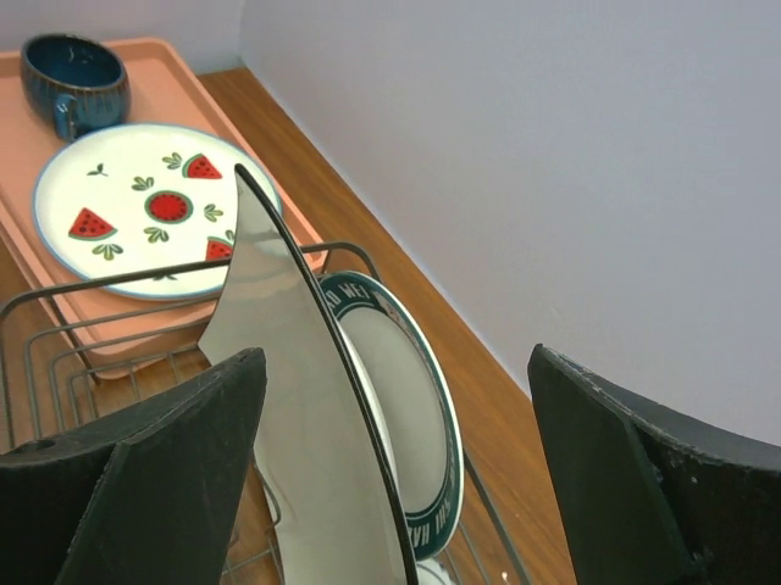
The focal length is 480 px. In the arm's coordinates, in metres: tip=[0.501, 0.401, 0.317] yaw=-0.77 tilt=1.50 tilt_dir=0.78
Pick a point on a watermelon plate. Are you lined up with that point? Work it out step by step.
Watermelon plate: at (134, 207)
Spot straight below the gripper: (260, 523)
Offset right in the picture ~ -0.160 m
Offset up in the picture ~ 0.244 m
Picture right, in the arm's axes = (cos(yaw), sin(yaw)) = (cos(-0.77), sin(-0.77)) = (0.718, -0.696)
Picture up, in the arm's axes = (-sin(yaw), cos(yaw)) = (0.696, 0.718)
Move = offset right * picture right + offset up * picture up = -0.160 * (0.718, -0.696) + 0.244 * (0.696, 0.718) = (0.055, 0.287) m
New position = tip + move = (0.501, 0.401) + (0.055, 0.287) = (0.556, 0.688) m
Distance to move = sqrt(0.055**2 + 0.287**2) = 0.292 m
Lined up (within 0.02 m)? 0.292 >= 0.02, so no
